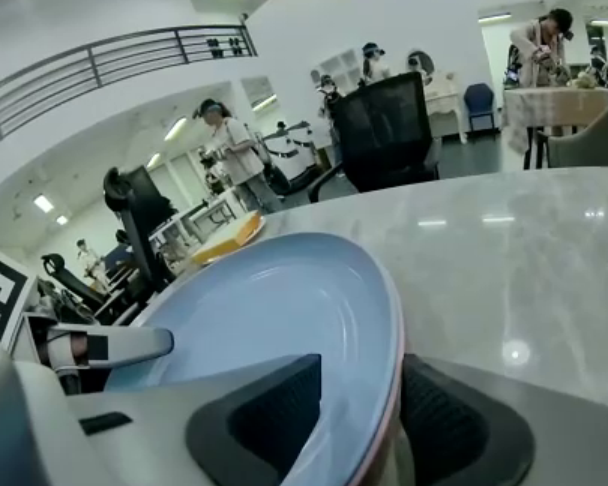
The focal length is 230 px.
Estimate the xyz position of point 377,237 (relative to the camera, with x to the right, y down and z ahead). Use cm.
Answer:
(7.9, -0.6, 23.6)

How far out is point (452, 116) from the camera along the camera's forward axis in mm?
2513

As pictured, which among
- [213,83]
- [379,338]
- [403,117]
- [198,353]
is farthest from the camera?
[213,83]

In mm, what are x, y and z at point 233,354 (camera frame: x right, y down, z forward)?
(-55, 81, 161)

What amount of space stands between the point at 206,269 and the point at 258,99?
18.195 ft

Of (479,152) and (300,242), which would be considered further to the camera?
(479,152)

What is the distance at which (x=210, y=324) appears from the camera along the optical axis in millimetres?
183

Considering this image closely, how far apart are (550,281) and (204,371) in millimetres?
253

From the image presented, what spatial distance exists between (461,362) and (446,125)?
3674 mm

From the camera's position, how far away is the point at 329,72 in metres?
3.279

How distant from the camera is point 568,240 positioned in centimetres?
9.9

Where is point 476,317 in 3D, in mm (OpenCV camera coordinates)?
(102, 47, 108)

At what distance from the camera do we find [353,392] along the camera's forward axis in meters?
0.103

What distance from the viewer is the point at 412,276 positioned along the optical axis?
16.5 cm

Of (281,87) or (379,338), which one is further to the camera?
(281,87)

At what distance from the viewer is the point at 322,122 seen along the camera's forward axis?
3725mm

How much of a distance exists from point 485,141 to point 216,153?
10.753 ft

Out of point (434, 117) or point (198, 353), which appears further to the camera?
point (434, 117)

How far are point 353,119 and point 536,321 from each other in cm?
117.3

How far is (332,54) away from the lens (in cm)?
308.1

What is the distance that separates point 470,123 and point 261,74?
3.924 m

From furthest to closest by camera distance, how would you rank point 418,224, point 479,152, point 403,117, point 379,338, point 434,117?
point 434,117 > point 479,152 > point 403,117 > point 418,224 > point 379,338

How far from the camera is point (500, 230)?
149 mm
